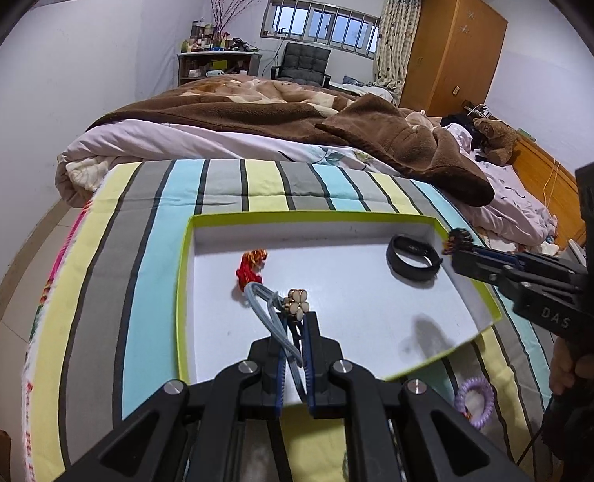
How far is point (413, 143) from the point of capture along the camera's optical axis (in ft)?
1.86

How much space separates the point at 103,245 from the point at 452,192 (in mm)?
708

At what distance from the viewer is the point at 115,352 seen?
0.12 m

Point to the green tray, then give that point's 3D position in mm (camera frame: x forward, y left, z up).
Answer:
(181, 301), at (136, 73, -37)

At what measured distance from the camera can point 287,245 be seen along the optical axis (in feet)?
0.74

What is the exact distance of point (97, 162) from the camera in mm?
390

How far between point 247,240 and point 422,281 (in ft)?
0.60

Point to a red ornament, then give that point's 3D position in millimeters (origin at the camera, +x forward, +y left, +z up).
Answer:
[249,268], at (181, 36, -21)

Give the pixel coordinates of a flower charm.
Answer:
[297,303]

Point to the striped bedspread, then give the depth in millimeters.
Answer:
(148, 262), 181 millimeters

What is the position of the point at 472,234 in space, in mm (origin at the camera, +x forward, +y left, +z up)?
(320, -288, 16)

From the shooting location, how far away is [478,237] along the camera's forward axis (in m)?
0.32

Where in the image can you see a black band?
(413, 256)

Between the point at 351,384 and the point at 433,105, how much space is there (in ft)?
7.17

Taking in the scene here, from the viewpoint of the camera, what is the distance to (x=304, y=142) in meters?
0.57

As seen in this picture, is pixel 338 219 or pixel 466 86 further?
pixel 466 86

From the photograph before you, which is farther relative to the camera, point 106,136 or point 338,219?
point 106,136

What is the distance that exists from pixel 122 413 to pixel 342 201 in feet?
1.03

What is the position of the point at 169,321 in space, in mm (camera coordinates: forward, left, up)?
(150, 92, -57)

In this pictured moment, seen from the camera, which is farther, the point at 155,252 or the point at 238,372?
the point at 155,252

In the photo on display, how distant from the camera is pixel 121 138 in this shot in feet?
1.30

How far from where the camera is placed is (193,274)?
0.595 ft
